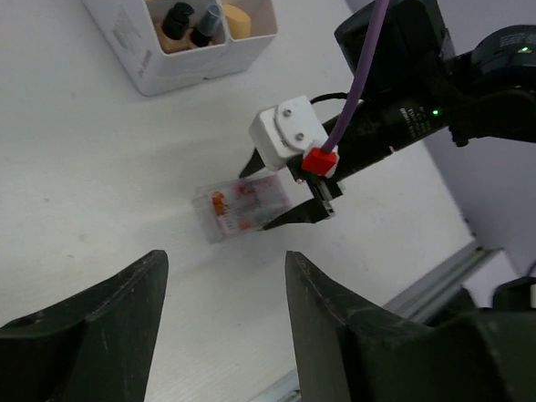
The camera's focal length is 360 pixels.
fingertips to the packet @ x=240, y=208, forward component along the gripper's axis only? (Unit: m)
0.181 meters

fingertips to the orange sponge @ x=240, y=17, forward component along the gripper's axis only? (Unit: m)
0.356 meters

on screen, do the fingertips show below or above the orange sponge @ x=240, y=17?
Below

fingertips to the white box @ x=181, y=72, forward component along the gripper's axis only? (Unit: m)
0.294 meters

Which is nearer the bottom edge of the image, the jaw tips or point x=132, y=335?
Point x=132, y=335

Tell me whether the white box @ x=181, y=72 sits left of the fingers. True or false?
True

